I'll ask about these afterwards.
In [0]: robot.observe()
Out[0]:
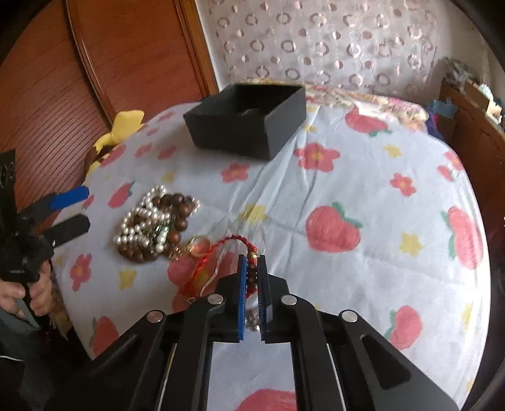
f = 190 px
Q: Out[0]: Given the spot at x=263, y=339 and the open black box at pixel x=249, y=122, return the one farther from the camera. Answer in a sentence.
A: Measured from the camera, the farther of the spot at x=263, y=339 and the open black box at pixel x=249, y=122 is the open black box at pixel x=249, y=122.
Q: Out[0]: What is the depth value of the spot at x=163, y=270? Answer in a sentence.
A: From the look of it, the spot at x=163, y=270 is 15.5 cm from the camera.
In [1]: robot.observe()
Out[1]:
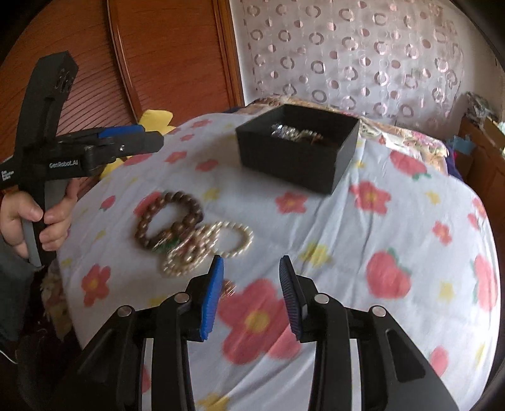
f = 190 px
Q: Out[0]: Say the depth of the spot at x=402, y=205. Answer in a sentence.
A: From the lens, the spot at x=402, y=205 is about 15.0 cm away.
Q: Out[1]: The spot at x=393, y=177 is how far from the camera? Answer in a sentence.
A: From where the picture was taken, the spot at x=393, y=177 is about 21.3 cm away.
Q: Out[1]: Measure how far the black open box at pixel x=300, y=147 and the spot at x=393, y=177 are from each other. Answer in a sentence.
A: The segment joining the black open box at pixel x=300, y=147 and the spot at x=393, y=177 has a length of 15.1 cm.
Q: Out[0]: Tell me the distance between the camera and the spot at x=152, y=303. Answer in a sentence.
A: The spot at x=152, y=303 sits 13.6 cm from the camera.
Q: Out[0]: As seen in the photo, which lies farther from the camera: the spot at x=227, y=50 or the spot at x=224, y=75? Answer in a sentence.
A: Between the spot at x=227, y=50 and the spot at x=224, y=75, the object deeper in the scene is the spot at x=224, y=75.
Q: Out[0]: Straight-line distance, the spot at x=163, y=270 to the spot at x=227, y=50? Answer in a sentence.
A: The 3D distance between the spot at x=163, y=270 and the spot at x=227, y=50 comes to 231.5 cm.
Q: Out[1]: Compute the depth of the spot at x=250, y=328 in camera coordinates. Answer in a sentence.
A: Relative to the camera, the spot at x=250, y=328 sits at a depth of 12.2 cm.
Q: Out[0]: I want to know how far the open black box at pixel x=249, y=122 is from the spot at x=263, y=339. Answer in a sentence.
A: The open black box at pixel x=249, y=122 and the spot at x=263, y=339 sit about 18.4 cm from each other.
